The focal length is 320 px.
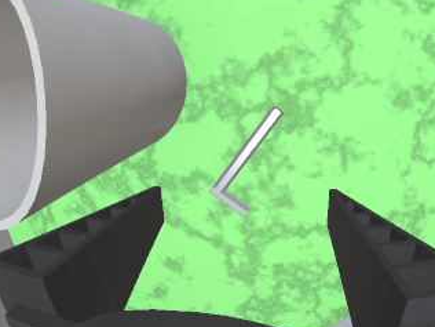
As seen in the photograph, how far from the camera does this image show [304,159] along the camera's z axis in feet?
0.569

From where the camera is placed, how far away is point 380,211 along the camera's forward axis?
0.173 m

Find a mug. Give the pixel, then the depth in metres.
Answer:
(78, 91), 0.081 metres

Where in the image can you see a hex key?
(242, 160)

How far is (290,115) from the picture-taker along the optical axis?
16.8 centimetres

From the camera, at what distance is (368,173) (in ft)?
0.551

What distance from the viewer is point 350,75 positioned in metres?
0.155

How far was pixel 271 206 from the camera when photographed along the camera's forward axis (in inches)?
7.30
